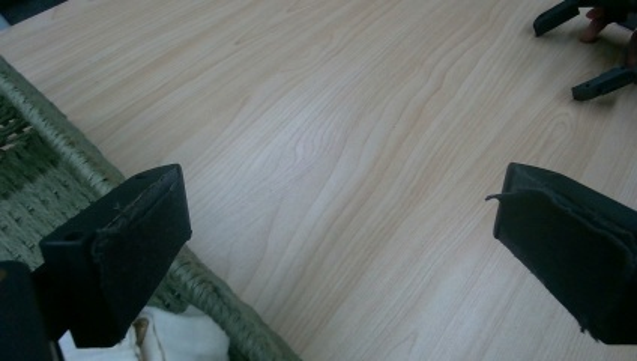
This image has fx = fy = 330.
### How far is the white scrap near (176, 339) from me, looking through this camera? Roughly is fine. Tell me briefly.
0.16 m.

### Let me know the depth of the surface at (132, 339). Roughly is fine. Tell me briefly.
Estimated at 0.16 m.

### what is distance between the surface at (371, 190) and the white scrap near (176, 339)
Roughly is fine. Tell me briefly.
Just about 0.17 m.

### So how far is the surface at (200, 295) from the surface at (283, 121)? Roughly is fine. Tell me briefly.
About 0.20 m.

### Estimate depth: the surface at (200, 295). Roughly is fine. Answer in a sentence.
Its depth is about 0.12 m.

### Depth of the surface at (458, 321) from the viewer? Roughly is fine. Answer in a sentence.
The camera is 0.22 m from the surface at (458, 321).

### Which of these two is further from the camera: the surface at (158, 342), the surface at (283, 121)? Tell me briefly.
Looks like the surface at (283, 121).

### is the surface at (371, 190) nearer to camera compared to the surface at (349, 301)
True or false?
False.

